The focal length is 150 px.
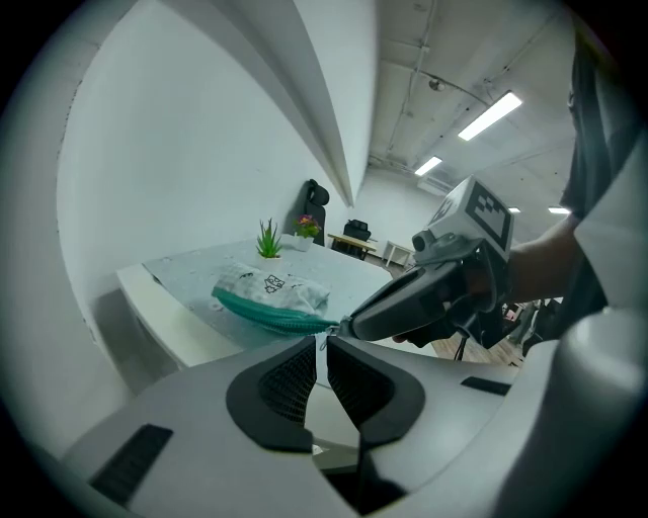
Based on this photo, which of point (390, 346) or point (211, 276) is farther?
point (211, 276)

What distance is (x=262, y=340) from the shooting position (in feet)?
0.61

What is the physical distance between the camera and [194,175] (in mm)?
302

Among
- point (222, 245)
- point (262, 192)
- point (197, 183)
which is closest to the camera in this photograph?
point (197, 183)

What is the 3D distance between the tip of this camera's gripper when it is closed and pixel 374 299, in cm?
6.0

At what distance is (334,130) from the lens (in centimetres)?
80.1

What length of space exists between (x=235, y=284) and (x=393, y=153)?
5.13 m

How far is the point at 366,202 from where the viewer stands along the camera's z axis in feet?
15.81

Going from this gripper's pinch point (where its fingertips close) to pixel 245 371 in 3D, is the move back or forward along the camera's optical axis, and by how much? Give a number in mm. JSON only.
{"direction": "back", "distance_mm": 57}

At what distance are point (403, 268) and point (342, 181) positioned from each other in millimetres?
3941

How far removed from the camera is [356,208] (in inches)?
192.94

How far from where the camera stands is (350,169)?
173.2 cm

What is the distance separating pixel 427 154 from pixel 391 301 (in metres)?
4.85

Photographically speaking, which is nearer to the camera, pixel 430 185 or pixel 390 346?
pixel 390 346

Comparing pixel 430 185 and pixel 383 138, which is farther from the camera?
pixel 430 185

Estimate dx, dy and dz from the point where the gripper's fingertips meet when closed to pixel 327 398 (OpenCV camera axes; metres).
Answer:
(-0.004, 0.101, 0.026)

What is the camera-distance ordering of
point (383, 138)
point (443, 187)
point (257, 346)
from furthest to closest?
point (443, 187), point (383, 138), point (257, 346)

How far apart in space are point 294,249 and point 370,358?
0.62m

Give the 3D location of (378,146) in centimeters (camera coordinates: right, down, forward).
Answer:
(145.9, -307.3, 343.2)

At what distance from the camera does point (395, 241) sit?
4903mm

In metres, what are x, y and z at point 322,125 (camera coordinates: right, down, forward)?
(-0.009, -0.849, 0.783)

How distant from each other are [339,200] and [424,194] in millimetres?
3781

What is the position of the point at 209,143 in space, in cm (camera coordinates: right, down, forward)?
(-31.4, -32.0, 29.7)

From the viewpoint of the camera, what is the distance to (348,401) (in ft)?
0.25

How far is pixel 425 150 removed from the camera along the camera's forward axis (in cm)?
295.0

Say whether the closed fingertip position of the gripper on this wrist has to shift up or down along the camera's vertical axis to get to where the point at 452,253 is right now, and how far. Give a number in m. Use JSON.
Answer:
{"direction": "up", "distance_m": 0.059}

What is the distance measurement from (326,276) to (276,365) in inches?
16.23
